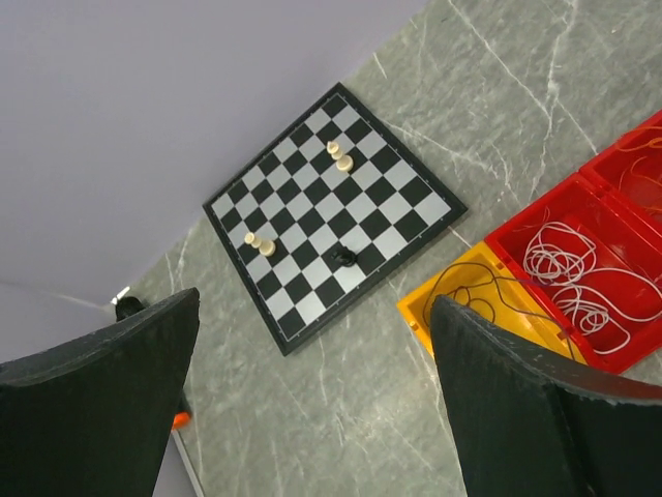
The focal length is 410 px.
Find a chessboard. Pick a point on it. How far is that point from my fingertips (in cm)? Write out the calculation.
Where the fingertips would meet: pixel (313, 299), depth ≈ 14.9 cm
Chessboard: pixel (387, 207), depth ≈ 56.4 cm
Forward = object depth - fingertip depth = 56.4 - 14.9 = 41.5 cm
Right of the fingertips ≈ 8.6 cm
Down from the fingertips ≈ -7.8 cm
Straight-line distance = √(forward² + right² + down²) = √(41.5² + 8.6² + (-7.8)²) = 43.1 cm
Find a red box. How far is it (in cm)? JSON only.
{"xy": [628, 245], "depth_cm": 41.7}
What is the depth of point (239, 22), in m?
0.525
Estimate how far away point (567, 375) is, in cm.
7.4
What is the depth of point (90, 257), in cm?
66.3
